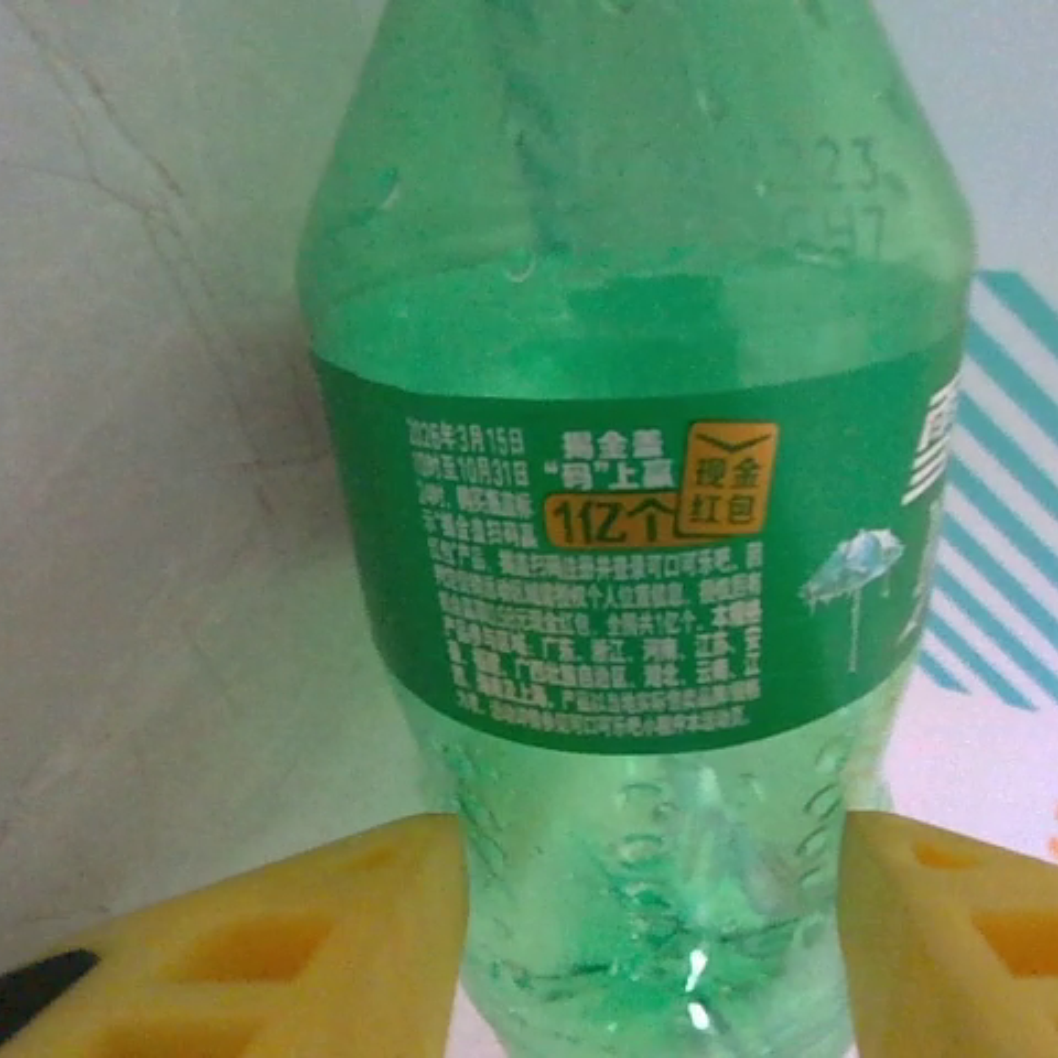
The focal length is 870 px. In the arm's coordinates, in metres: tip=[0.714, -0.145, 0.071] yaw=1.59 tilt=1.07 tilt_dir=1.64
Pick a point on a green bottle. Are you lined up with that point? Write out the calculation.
Green bottle: pixel (631, 552)
Where the gripper would land if lowered straight down: (647, 859)
Gap right in the picture ≈ -0.010 m
Gap up in the picture ≈ 0.041 m
Picture right, in the arm's axes = (cos(yaw), sin(yaw)) = (cos(1.59), sin(1.59)) = (-0.019, 1.000)
Picture up, in the arm's axes = (-sin(yaw), cos(yaw)) = (-1.000, -0.019)
Move = gap right · picture right + gap up · picture up = -0.010 · (-0.019, 1.000) + 0.041 · (-1.000, -0.019) = (-0.041, -0.011) m
Target = tip + move = (0.714, -0.145) + (-0.041, -0.011) = (0.673, -0.156) m
Distance to move = √((-0.041)² + (-0.011)²) = 0.042 m
Lined up (within 0.02 m)? 0.042 ≥ 0.02, so no
